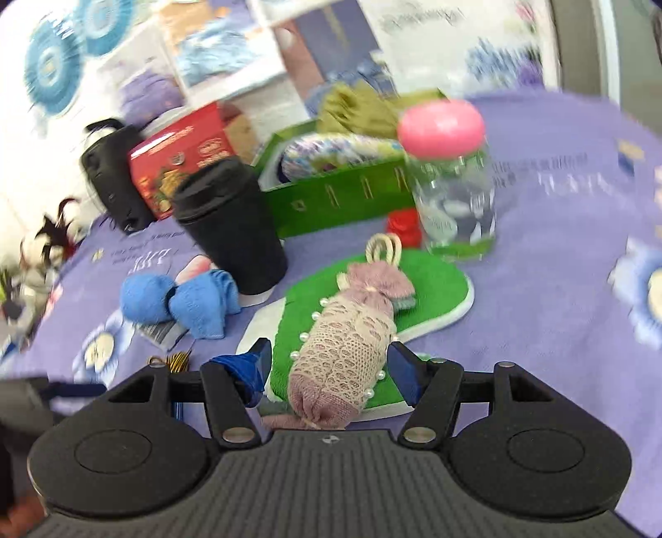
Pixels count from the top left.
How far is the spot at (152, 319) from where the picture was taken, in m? 0.263 meters.
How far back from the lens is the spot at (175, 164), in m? 0.483 meters.
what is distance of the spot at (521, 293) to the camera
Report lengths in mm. 200 millimeters.
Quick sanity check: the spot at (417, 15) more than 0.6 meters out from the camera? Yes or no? No.
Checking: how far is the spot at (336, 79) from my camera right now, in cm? 47.7 centimeters.
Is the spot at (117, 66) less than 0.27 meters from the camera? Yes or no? No.
